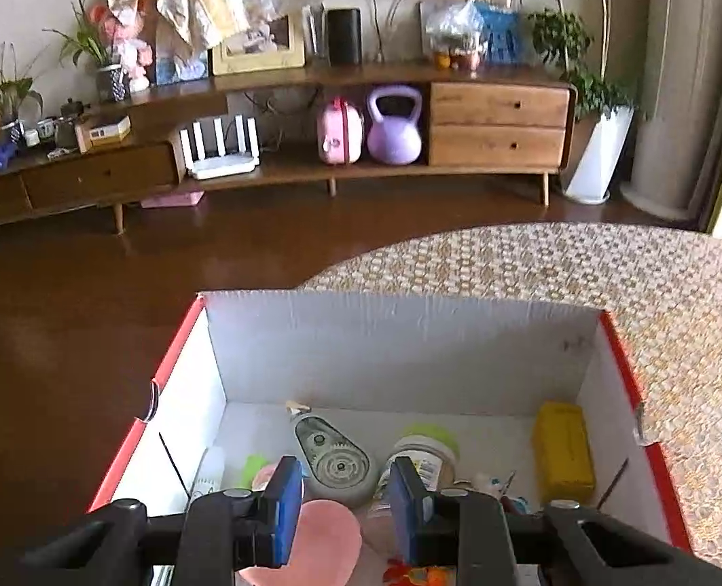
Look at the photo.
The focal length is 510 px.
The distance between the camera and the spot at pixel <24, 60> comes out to one hundred fifty-three centimetres.
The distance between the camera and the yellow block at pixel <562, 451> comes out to thirty-one centimetres.
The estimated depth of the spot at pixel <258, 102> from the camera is one hundred eighty-one centimetres.
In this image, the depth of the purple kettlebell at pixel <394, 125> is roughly one hundred sixty centimetres.
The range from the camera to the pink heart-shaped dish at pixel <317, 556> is twenty-six centimetres.
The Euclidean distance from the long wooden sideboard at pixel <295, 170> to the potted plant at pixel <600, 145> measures one hundred ten centimetres.
